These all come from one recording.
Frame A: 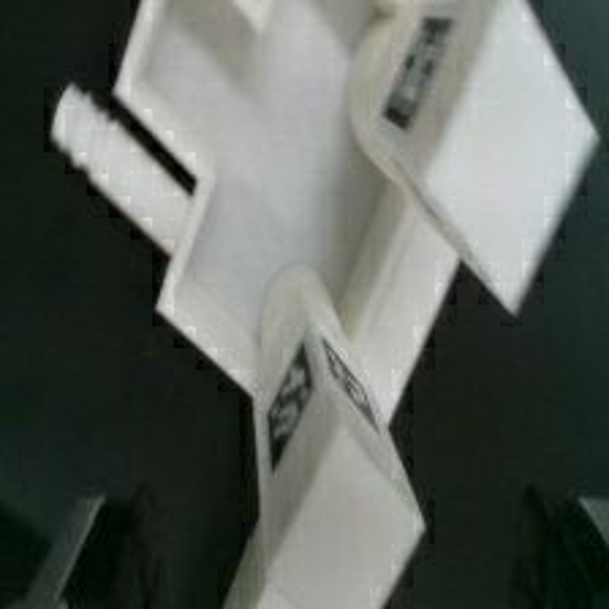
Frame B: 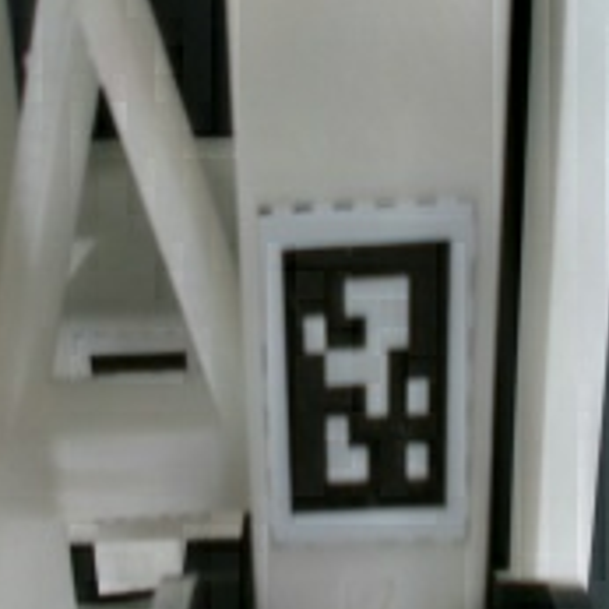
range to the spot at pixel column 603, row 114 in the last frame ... 17 centimetres
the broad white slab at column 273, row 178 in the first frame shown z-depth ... 18 centimetres
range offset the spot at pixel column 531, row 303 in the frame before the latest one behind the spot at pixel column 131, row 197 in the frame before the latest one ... 6 centimetres
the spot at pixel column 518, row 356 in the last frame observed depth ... 21 centimetres
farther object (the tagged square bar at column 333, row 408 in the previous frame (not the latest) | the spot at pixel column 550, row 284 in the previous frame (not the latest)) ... The spot at pixel column 550, row 284 in the previous frame (not the latest)
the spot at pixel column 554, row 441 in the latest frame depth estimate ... 20 centimetres
